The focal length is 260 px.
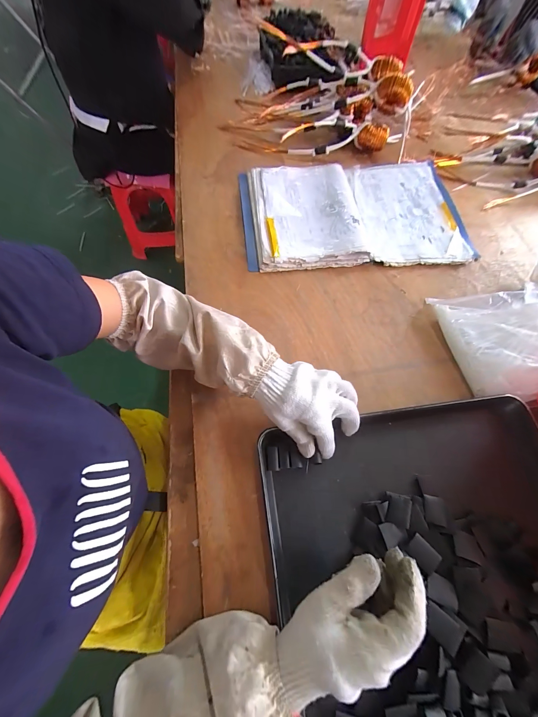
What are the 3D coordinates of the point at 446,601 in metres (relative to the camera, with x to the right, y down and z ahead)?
(0.190, 0.261, 0.282)

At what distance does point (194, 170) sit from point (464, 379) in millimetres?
733

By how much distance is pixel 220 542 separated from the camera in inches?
12.64

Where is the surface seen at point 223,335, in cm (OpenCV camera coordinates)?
(-5.3, -2.7, 30.5)

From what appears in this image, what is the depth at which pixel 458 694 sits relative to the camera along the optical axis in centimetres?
25.7

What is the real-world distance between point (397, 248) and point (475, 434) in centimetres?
37.2

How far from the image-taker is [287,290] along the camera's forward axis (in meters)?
0.49

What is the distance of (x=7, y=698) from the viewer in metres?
0.16

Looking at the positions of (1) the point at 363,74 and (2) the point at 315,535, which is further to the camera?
(1) the point at 363,74

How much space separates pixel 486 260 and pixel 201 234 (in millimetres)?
592

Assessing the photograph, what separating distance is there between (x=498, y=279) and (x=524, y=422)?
0.31m

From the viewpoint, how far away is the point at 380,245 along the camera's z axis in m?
0.53

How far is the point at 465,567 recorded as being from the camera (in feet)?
0.96

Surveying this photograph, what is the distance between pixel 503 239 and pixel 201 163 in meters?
0.72

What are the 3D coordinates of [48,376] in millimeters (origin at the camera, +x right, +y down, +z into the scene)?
(-191, 16, 228)

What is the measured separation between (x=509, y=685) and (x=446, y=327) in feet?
1.39

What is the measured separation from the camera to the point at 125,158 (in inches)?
40.49

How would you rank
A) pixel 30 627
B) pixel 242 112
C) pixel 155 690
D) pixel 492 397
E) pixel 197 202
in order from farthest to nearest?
pixel 242 112
pixel 197 202
pixel 492 397
pixel 155 690
pixel 30 627

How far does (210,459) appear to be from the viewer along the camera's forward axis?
0.36 metres

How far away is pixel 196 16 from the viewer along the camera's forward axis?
30.84 inches

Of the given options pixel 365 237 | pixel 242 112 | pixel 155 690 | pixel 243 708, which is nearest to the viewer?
pixel 243 708

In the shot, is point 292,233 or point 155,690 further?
point 292,233

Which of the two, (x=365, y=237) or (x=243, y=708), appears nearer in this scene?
(x=243, y=708)
